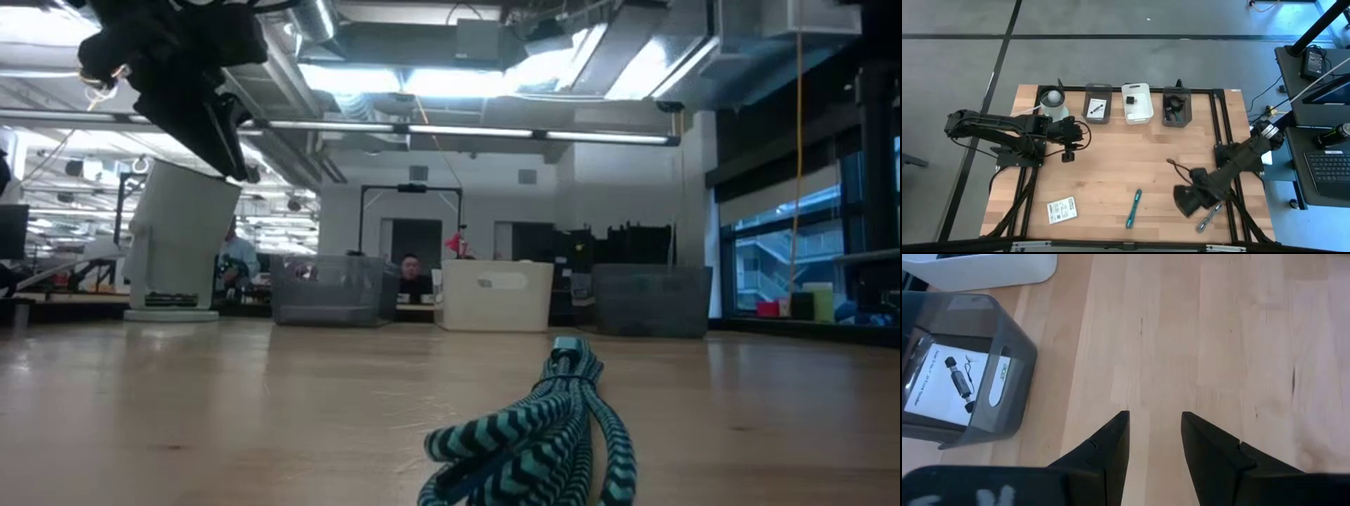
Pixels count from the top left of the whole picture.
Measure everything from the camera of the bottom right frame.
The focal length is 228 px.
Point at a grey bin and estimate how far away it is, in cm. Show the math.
Location: (1007, 387)
Edges: (969, 294), (969, 444)
Apparent span = 444 - 294 = 150 px
Real span: about 13.5 cm
Distance = focal length * real span / apparent span = 228 * 13.5 / 150 = 20.5 cm
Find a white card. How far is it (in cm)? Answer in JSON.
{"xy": [952, 380], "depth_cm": 25.2}
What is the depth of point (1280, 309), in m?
0.250
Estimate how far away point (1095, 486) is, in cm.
5.0
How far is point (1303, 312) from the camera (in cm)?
24.7
